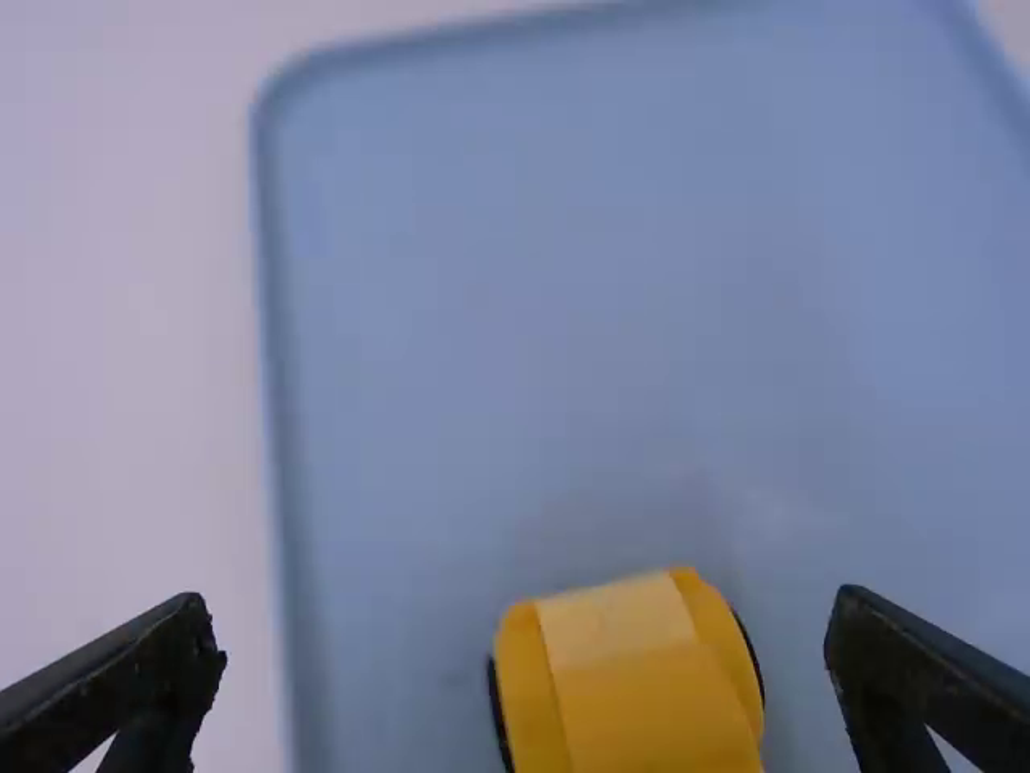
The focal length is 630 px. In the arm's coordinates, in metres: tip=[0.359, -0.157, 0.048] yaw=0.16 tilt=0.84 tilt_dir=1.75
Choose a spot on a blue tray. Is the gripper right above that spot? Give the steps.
Blue tray: at (467, 306)
Where the gripper would land: (527, 633)
Error right in the picture ≈ -0.018 m
Error up in the picture ≈ 0.100 m
Picture right, in the arm's axes = (cos(yaw), sin(yaw)) = (cos(0.16), sin(0.16)) = (0.987, 0.159)
Picture up, in the arm's axes = (-sin(yaw), cos(yaw)) = (-0.159, 0.987)
Move = error right · picture right + error up · picture up = -0.018 · (0.987, 0.159) + 0.100 · (-0.159, 0.987) = (-0.034, 0.096) m
Goal = tip + move = (0.359, -0.157) + (-0.034, 0.096) = (0.325, -0.061) m
Distance to move = √((-0.034)² + 0.096²) = 0.102 m
Lined up (within 0.02 m)? 0.102 ≥ 0.02, so no
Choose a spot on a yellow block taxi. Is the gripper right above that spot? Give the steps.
Yellow block taxi: at (646, 685)
Where the gripper would land: (527, 633)
Error right in the picture ≈ 0.025 m
Error up in the picture ≈ -0.010 m
Picture right, in the arm's axes = (cos(yaw), sin(yaw)) = (cos(0.16), sin(0.16)) = (0.987, 0.159)
Picture up, in the arm's axes = (-sin(yaw), cos(yaw)) = (-0.159, 0.987)
Move = error right · picture right + error up · picture up = 0.025 · (0.987, 0.159) + (-0.010) · (-0.159, 0.987) = (0.026, -0.006) m
Goal = tip + move = (0.359, -0.157) + (0.026, -0.006) = (0.385, -0.163) m
Distance to move = √(0.026² + (-0.006)²) = 0.027 m
Lined up (within 0.02 m)? 0.027 ≥ 0.02, so no
